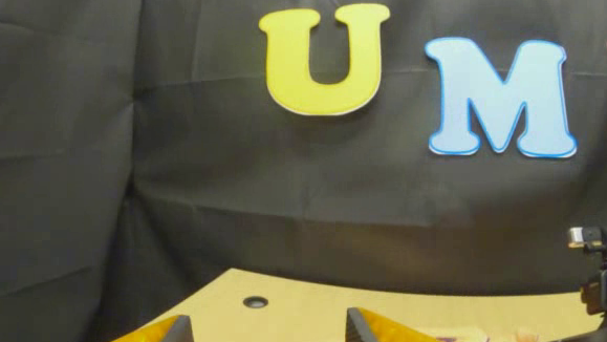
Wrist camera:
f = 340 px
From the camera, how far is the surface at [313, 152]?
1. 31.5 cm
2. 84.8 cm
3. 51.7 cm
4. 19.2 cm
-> 2
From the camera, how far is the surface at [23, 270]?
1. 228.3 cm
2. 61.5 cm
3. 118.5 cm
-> 2
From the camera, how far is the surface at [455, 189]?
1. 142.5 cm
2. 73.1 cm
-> 2
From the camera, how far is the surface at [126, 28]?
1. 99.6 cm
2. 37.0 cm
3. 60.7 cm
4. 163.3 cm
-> 1
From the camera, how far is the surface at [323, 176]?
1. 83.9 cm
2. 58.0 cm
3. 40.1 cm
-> 1
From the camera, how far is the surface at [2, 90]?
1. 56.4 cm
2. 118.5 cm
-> 1
